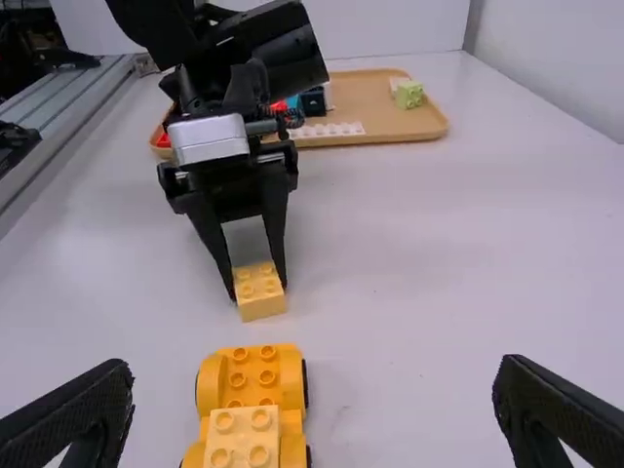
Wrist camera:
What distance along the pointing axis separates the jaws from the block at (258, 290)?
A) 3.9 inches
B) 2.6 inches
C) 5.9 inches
C)
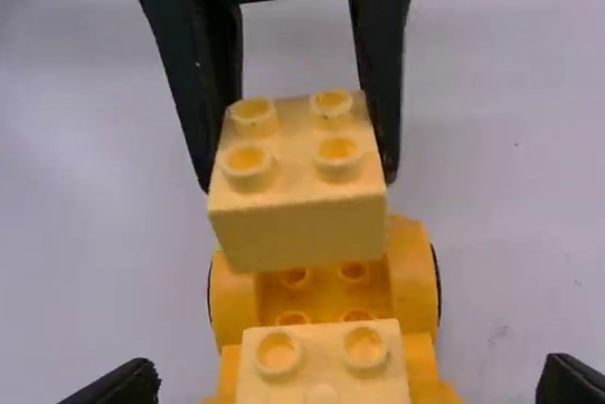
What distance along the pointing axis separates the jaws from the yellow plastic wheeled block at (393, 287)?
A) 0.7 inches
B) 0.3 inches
A)
